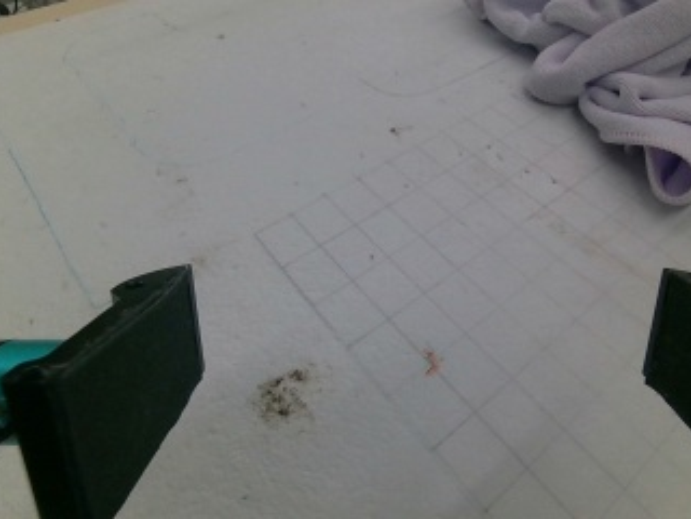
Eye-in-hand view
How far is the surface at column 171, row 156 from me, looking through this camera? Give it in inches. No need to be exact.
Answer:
It's 10 in away.
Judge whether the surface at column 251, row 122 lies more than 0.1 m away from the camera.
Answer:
Yes
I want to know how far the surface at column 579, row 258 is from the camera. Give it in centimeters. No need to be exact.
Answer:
20 cm or so.
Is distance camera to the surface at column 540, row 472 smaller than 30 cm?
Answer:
Yes
